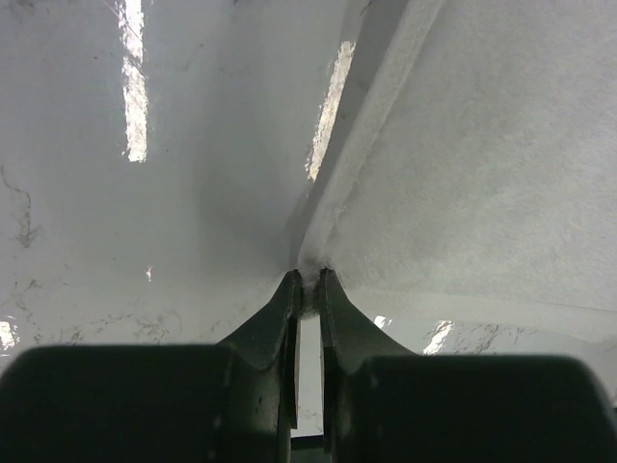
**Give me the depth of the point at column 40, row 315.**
141 millimeters

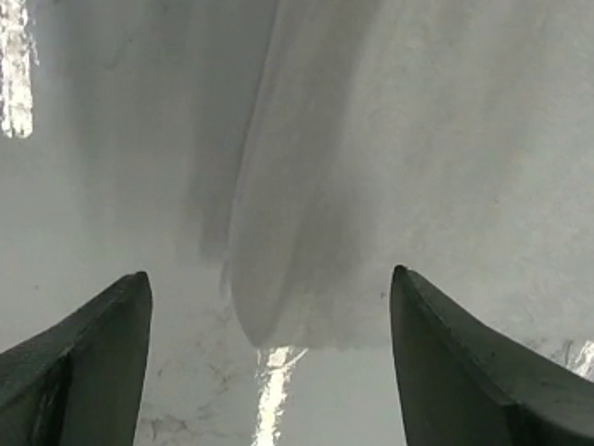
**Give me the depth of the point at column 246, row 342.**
221 millimeters

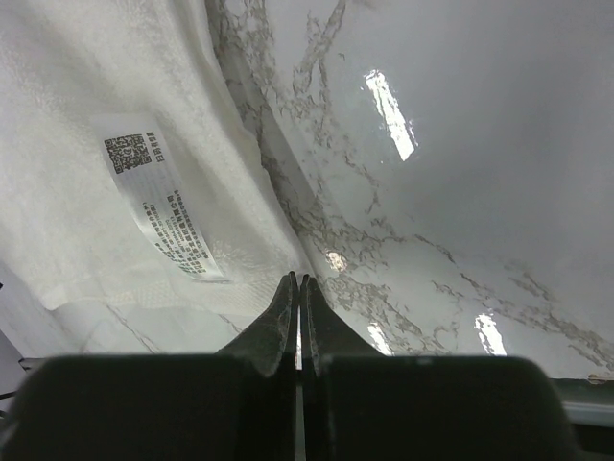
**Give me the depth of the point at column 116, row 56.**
157 millimeters

